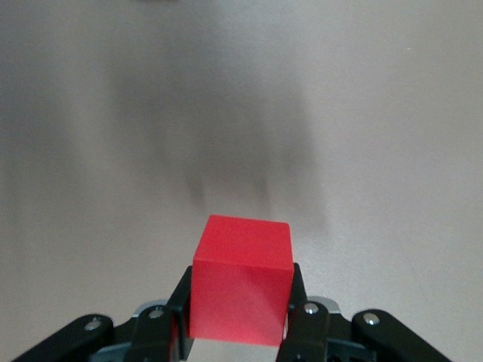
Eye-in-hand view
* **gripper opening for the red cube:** 3.5 cm.
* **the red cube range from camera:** 12.1 cm.
